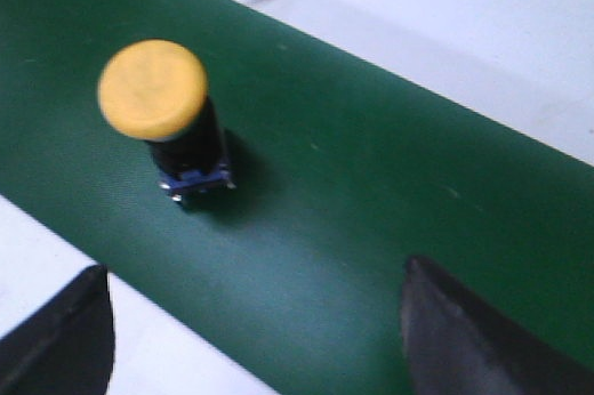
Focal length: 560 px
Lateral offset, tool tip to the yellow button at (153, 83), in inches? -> Left by 1.3 inches.
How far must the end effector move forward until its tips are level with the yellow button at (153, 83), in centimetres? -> About 6.1 centimetres.
